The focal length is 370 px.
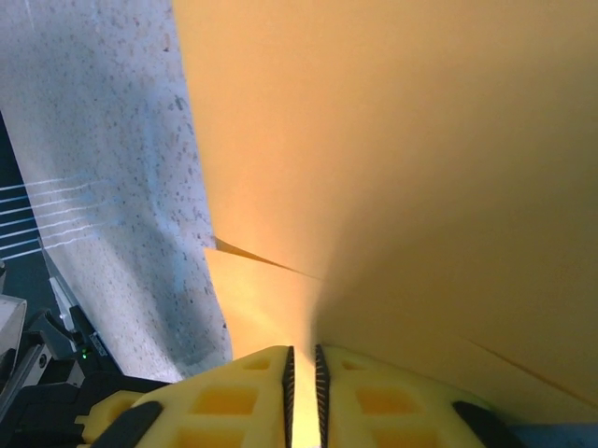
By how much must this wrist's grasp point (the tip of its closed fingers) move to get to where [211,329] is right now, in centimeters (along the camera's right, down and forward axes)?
(-3.7, 0.7, 5.6)

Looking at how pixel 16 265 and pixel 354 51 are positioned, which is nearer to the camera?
pixel 354 51

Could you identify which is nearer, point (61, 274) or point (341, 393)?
point (341, 393)

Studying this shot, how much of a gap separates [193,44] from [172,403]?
0.292 feet

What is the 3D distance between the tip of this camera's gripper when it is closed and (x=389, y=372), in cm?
2.6

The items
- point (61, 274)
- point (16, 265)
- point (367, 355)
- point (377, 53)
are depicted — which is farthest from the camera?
point (16, 265)

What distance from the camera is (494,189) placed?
0.052m

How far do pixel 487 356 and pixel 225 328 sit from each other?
9.9 cm

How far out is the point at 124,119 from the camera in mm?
154

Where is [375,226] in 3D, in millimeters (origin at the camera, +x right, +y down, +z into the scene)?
(14, 0, 70)

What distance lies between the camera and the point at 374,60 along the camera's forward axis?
61 mm

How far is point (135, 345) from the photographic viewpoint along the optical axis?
10.59 inches

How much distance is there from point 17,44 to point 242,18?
29.6 cm

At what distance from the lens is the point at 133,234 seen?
0.192 metres

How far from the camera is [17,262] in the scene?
0.586 m

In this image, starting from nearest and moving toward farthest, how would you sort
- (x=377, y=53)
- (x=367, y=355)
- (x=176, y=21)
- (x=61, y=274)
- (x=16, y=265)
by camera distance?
(x=377, y=53) < (x=367, y=355) < (x=176, y=21) < (x=61, y=274) < (x=16, y=265)

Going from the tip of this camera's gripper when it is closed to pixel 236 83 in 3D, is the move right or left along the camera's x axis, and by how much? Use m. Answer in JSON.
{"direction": "left", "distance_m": 0.017}

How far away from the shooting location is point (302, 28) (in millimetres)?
71

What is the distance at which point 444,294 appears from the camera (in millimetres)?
63

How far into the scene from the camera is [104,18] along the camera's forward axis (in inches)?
5.54

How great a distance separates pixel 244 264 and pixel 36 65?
248 millimetres

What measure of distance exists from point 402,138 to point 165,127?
94mm

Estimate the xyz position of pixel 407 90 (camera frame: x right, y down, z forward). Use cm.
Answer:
(1.7, -2.2, 5.8)

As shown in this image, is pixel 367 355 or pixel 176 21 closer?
pixel 367 355

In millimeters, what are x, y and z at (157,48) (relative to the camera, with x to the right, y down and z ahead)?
(-46, -57, 116)

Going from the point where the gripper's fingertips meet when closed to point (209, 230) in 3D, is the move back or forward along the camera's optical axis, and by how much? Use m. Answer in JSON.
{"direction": "forward", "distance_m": 0.031}
